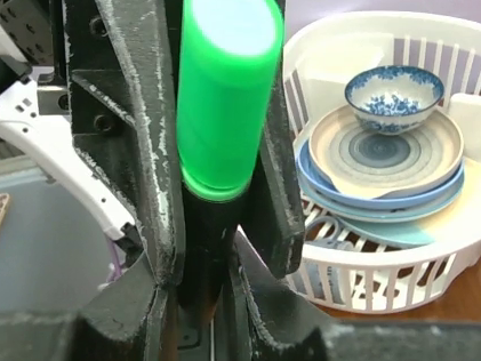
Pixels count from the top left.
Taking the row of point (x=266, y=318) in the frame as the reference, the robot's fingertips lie above it.
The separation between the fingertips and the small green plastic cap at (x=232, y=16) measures 90 millimeters.
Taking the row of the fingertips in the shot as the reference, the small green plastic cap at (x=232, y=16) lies above it.
